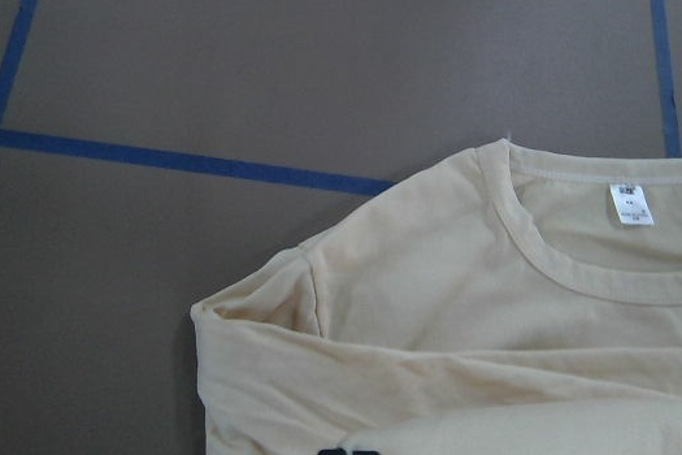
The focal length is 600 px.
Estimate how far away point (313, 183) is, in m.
0.346
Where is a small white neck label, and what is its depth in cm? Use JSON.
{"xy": [628, 196], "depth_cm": 35.2}
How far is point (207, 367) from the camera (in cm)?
29.4
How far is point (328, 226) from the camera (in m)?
0.339
